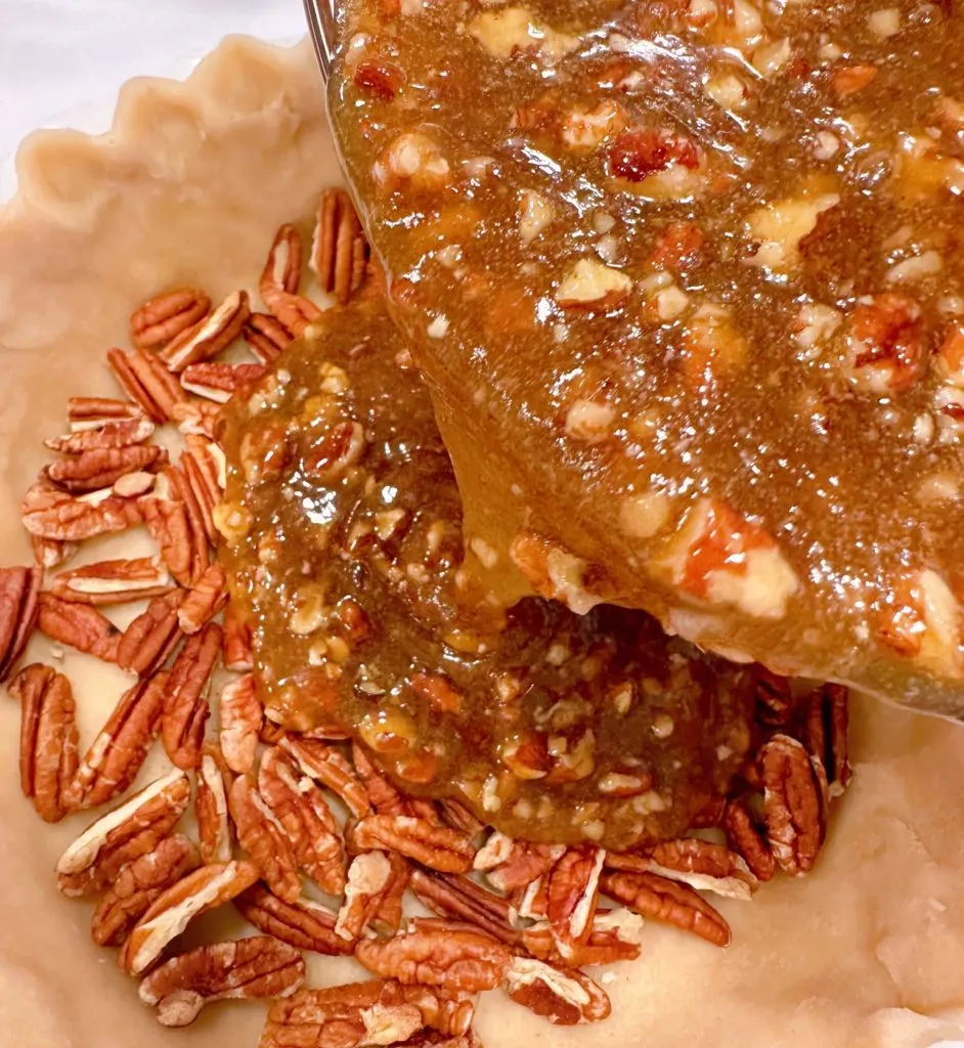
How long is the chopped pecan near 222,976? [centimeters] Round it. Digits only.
3
